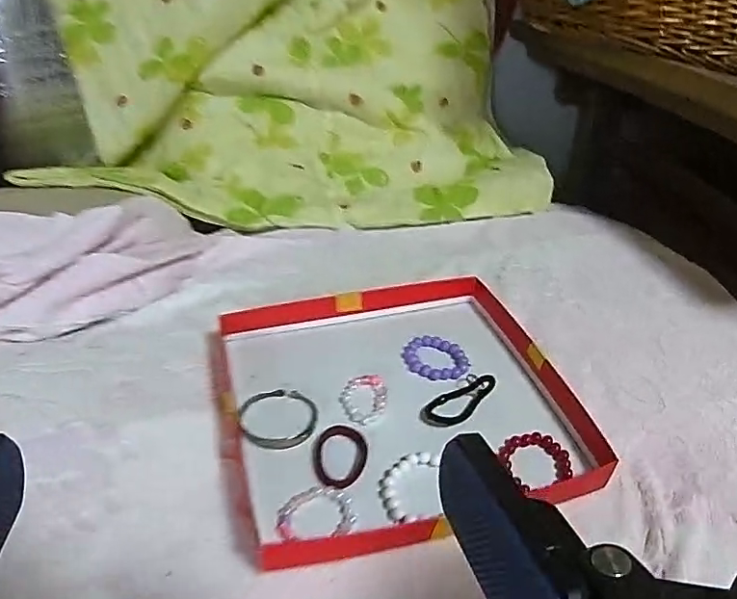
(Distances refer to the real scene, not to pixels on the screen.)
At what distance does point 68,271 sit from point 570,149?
3.602 ft

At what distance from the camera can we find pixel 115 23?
832 mm

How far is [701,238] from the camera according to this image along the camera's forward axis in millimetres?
1001

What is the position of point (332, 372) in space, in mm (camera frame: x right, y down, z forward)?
(-31, 64, 518)

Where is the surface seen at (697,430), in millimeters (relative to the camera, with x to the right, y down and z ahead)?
(312, 119, 478)

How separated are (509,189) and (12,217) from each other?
690mm

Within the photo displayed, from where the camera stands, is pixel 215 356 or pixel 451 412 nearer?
pixel 451 412

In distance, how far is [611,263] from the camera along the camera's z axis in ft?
2.405

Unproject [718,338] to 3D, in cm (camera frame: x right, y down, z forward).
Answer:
(41.2, 4.7, 59.9)

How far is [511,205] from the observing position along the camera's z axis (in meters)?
0.850

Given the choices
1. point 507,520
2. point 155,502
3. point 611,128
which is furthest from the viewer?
point 611,128

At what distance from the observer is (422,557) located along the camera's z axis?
1.207ft

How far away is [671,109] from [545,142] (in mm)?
512

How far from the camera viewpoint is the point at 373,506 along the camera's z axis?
399 mm

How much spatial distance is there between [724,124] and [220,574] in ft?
2.444

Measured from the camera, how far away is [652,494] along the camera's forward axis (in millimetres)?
419

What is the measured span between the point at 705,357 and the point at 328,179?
0.584m

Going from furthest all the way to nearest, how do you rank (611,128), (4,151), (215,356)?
1. (611,128)
2. (4,151)
3. (215,356)

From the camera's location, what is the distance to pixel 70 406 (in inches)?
18.24

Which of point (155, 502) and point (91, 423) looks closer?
point (155, 502)

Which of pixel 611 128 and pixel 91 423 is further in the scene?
pixel 611 128

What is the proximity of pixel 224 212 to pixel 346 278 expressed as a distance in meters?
0.225

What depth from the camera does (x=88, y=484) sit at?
0.393m
